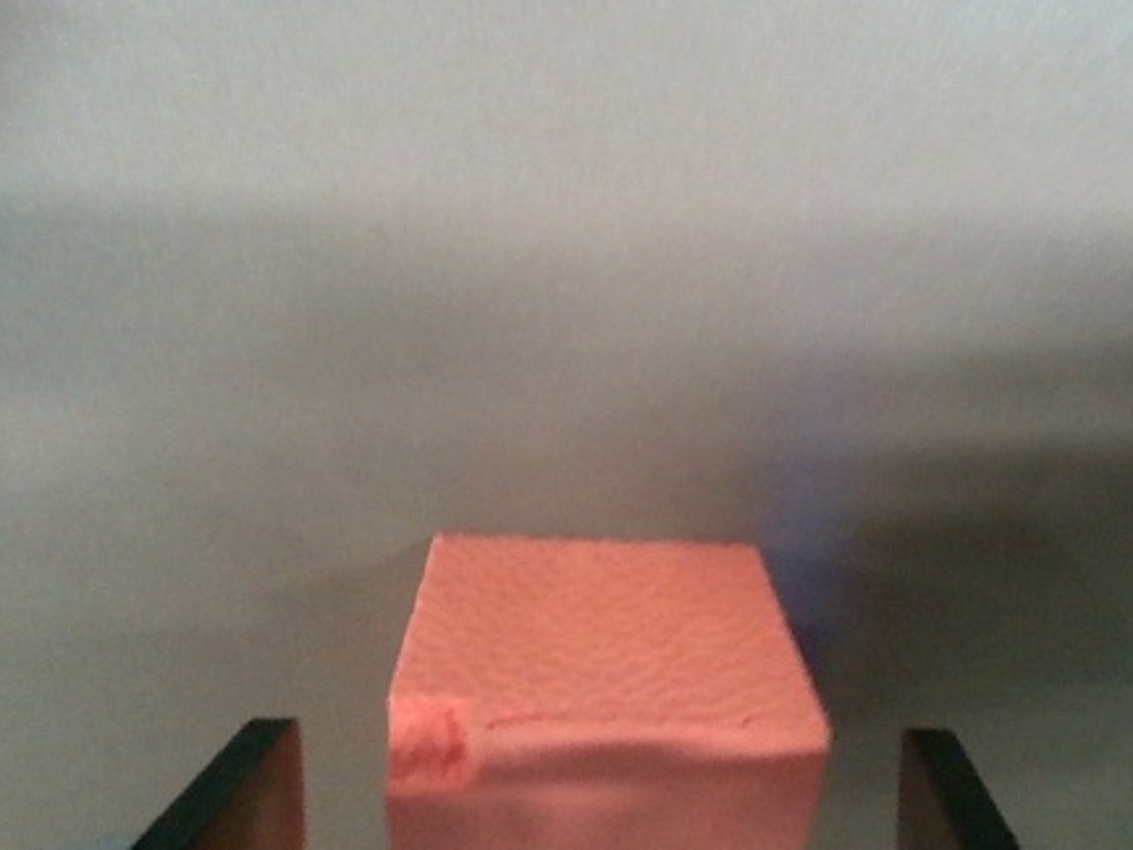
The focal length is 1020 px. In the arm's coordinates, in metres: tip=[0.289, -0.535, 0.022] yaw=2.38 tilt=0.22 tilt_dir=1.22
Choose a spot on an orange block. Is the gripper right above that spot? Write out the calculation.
Orange block: at (609, 764)
Where the gripper would land: (602, 781)
Offset right in the image ≈ 0.001 m
Offset up in the image ≈ 0.023 m
Image right, in the arm's axes = (cos(yaw), sin(yaw)) = (cos(2.38), sin(2.38)) = (-0.724, 0.690)
Image up, in the arm's axes = (-sin(yaw), cos(yaw)) = (-0.690, -0.724)
Move = offset right × image right + offset up × image up = 0.001 × (-0.724, 0.690) + 0.023 × (-0.690, -0.724) = (-0.017, -0.016) m
New position = tip + move = (0.289, -0.535) + (-0.017, -0.016) = (0.272, -0.551) m
Length of the move = √((-0.017)² + (-0.016)²) = 0.023 m
Lined up (within 0.02 m)? 0.023 ≥ 0.02, so no
